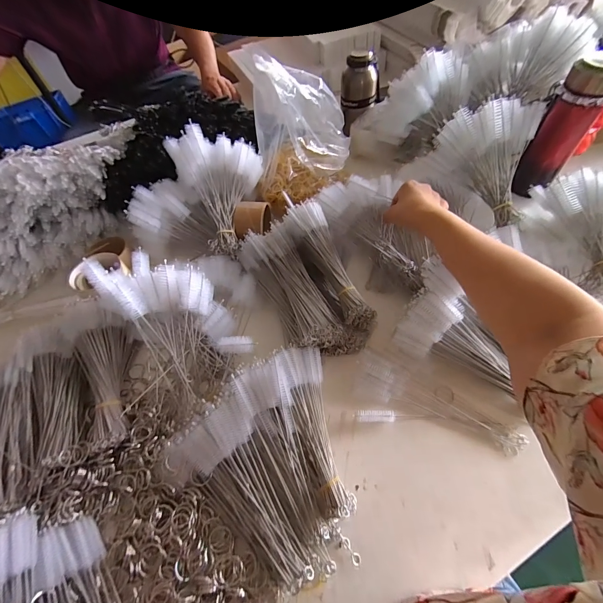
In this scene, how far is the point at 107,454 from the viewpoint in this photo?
0.393 metres

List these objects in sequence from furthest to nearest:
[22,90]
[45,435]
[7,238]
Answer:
[22,90] > [7,238] > [45,435]

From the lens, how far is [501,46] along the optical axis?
0.566m

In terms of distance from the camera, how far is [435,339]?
40.8cm

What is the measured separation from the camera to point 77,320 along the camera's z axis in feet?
1.462

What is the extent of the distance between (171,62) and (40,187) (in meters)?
0.875

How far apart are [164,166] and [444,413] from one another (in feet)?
2.045

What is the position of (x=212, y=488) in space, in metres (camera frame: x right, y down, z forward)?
(-0.106, 0.223, 0.370)

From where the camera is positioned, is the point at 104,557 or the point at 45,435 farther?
the point at 45,435

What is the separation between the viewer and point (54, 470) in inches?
15.07

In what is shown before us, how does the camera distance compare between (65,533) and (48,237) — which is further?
(48,237)

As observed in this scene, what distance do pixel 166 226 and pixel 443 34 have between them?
79.2 cm

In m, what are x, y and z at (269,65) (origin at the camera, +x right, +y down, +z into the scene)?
(-0.042, -0.311, 0.408)

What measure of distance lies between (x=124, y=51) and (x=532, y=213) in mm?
1192

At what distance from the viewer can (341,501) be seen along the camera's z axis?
34.3cm

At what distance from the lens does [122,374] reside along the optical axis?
459 millimetres

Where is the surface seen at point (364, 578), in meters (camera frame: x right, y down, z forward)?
(0.067, 0.296, 0.330)

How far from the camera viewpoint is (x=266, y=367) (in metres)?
0.403

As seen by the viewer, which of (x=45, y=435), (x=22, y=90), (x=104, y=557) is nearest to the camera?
(x=104, y=557)

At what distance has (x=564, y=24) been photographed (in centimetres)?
50.8

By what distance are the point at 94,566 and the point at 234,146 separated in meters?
0.600

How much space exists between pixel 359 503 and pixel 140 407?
312 mm

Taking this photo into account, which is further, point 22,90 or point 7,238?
point 22,90
